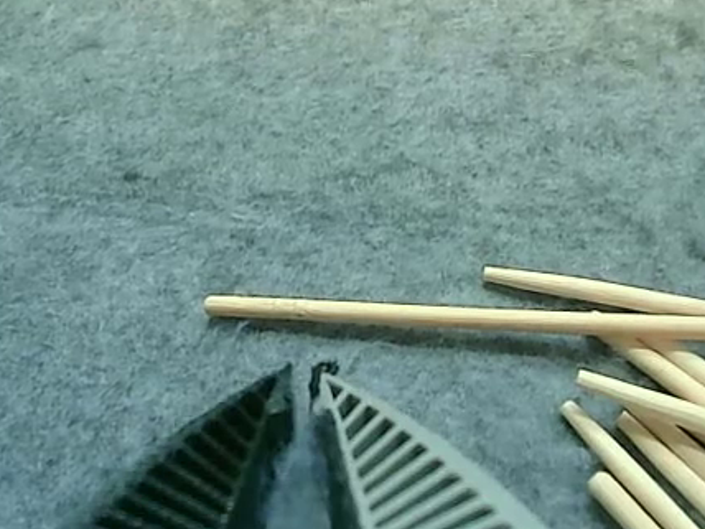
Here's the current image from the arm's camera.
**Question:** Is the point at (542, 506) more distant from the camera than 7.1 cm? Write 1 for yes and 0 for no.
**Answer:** 1

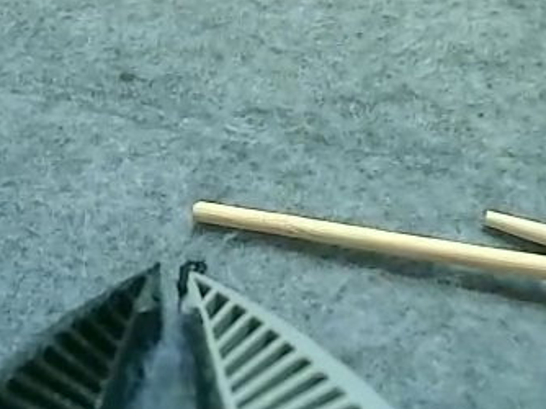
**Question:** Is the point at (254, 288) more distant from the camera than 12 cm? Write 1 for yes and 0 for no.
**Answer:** 1

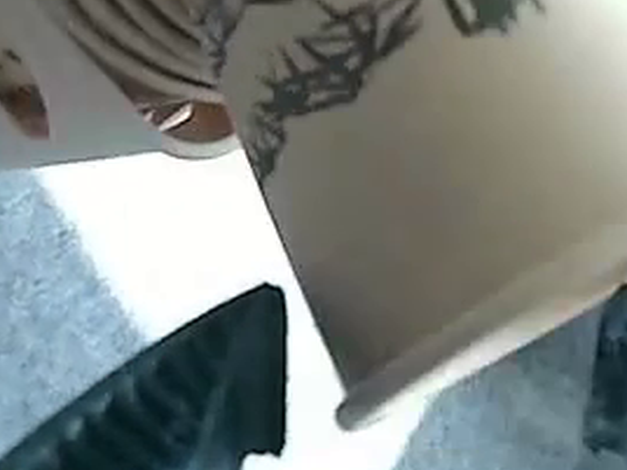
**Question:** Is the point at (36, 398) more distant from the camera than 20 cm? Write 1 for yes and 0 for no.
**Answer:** 1

